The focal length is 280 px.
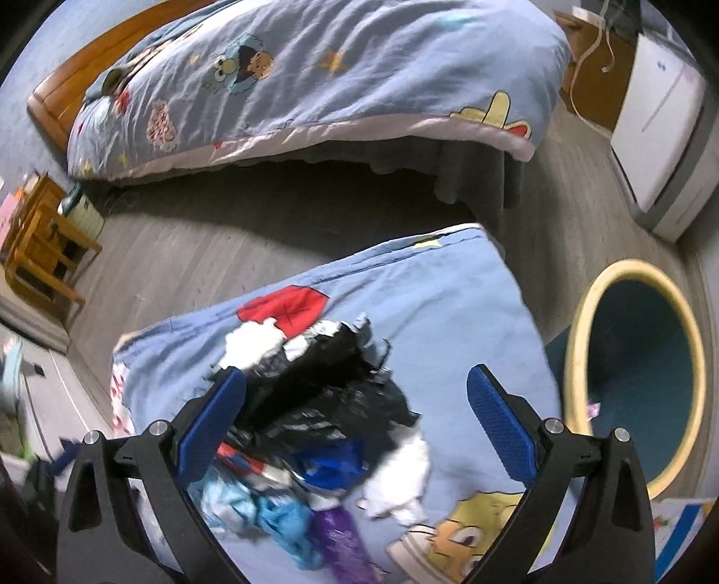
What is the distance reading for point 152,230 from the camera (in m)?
0.774

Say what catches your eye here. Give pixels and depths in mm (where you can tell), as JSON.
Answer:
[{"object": "white appliance", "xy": [660, 121]}, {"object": "black plastic bag", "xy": [332, 391], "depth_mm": 158}, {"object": "yellow-rimmed teal bin", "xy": [637, 382]}, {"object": "wooden stool", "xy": [44, 248]}, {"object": "bed", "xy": [314, 77], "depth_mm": 308}, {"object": "purple wrapper", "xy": [341, 539]}]

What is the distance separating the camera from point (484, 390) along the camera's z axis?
0.093 m

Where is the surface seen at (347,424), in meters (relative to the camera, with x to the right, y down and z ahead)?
(-0.005, 0.074, 0.146)

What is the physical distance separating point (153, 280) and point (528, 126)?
90.1 cm

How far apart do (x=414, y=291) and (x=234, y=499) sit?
9.06 inches

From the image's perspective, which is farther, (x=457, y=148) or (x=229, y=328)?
(x=457, y=148)

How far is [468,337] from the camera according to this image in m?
0.222

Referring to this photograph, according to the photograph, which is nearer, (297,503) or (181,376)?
(297,503)

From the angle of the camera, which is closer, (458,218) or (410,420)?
(410,420)

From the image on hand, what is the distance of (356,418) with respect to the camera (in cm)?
14.8

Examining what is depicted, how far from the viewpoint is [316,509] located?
166 mm

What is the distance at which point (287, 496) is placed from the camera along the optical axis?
170 mm

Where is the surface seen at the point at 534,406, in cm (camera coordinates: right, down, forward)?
(15.1, 9.5, 18.3)

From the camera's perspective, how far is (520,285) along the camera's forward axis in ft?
1.558

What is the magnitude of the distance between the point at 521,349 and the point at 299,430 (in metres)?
0.190

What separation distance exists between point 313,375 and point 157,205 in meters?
1.085

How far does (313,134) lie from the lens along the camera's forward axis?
1.157 feet
